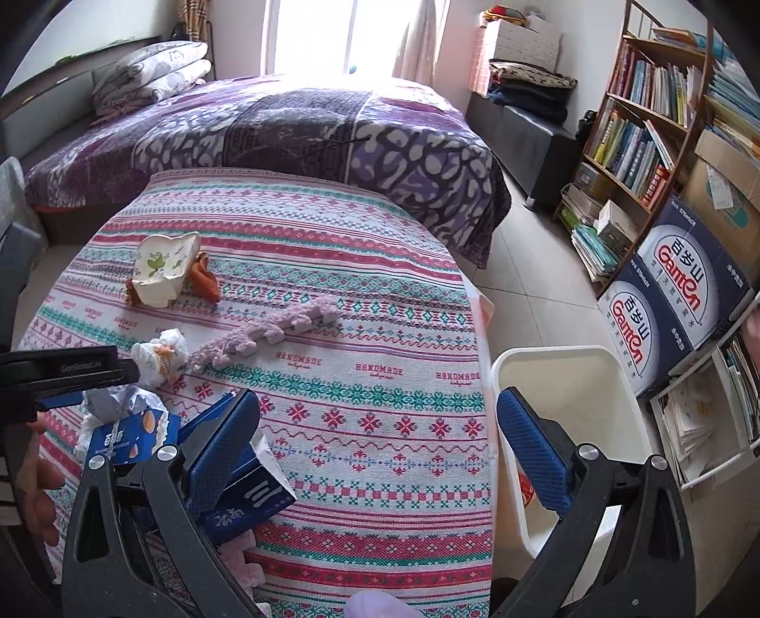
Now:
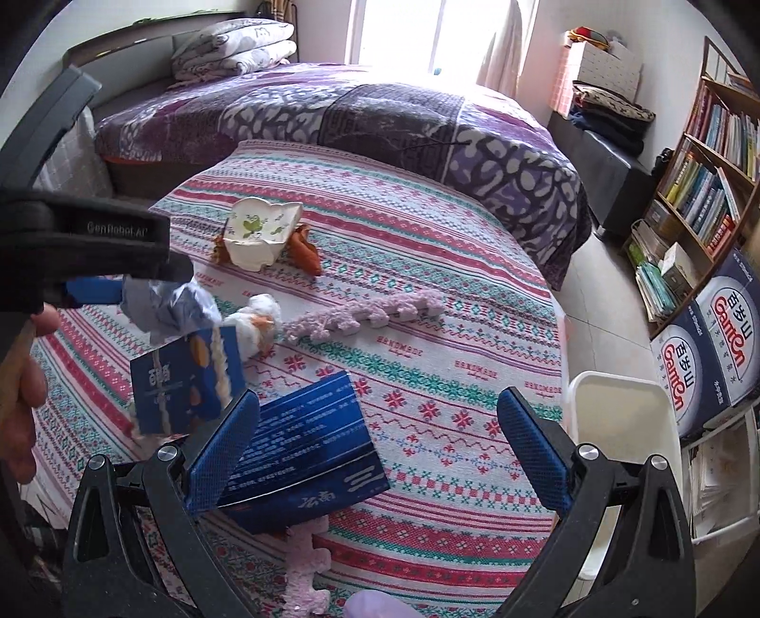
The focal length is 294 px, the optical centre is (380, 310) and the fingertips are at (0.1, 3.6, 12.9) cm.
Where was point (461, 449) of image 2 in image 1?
[372, 452]
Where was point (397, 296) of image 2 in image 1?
[291, 308]
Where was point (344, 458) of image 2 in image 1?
[237, 475]
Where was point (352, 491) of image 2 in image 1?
[258, 507]
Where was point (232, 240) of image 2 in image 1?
[138, 281]
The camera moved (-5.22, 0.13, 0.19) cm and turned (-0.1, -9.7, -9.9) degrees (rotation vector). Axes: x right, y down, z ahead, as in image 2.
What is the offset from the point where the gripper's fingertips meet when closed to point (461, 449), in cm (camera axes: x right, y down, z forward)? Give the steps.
Match in image 1: (372, 452)
Lens distortion: too large to triangulate
Estimated depth ≈ 20.2 cm
Right of the camera ≈ 6.3 cm
Down from the camera ≈ 10.7 cm
From the fingertips = (right, down, depth) − fingertips = (6.3, 10.7, 20.2) − (0.1, 3.6, 12.9) = (6.2, 7.1, 7.3) cm
If I closed now, would that point be between the fingertips? no
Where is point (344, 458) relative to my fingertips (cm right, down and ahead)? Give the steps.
Match in image 1: (237, 475)
Lens distortion: too large to triangulate
Estimated depth ≈ 14.1 cm
Right of the camera ≈ -1.9 cm
Down from the camera ≈ 7.8 cm
From the fingertips = (right, down, depth) − fingertips = (-1.9, 7.8, 14.1) − (0.1, 3.6, 12.9) = (-2.0, 4.2, 1.2) cm
If I closed now, would that point be between the fingertips? no
